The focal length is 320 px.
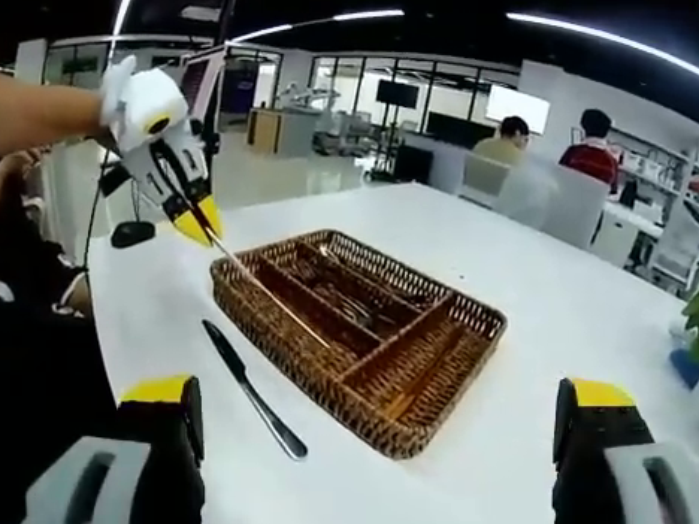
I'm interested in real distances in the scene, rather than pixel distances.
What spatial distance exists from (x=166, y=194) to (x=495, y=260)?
26.53 inches

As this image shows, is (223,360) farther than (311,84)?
No

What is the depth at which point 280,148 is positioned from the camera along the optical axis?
469.0cm

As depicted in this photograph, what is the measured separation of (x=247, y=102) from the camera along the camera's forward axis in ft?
17.008

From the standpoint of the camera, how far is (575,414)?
0.069 meters

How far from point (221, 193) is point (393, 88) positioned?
8.503 ft

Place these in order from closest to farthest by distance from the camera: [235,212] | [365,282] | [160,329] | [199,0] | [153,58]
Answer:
[160,329]
[365,282]
[235,212]
[199,0]
[153,58]

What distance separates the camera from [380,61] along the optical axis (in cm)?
497.0

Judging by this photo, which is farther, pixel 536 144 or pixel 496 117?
pixel 536 144

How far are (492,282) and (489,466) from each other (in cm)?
40.9

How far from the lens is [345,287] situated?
47.7cm

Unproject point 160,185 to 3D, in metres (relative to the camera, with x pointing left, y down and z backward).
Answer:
(0.190, -0.072, -0.267)

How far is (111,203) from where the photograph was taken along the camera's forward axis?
2.383 meters

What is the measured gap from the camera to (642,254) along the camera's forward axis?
6.463 ft

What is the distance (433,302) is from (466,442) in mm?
229

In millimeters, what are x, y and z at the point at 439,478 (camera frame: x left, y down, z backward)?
(-79, 205, -235)

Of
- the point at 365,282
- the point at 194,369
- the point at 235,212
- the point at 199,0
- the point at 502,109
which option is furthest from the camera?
the point at 199,0

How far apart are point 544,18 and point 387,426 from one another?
13.668 ft

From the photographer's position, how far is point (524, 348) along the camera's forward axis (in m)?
0.413

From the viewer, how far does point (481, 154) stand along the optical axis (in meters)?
2.073

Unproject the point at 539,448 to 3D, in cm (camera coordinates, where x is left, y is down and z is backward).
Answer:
(-20.4, 21.3, -25.6)

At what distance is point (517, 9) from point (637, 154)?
263.1 cm

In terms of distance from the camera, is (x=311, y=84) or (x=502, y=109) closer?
(x=502, y=109)
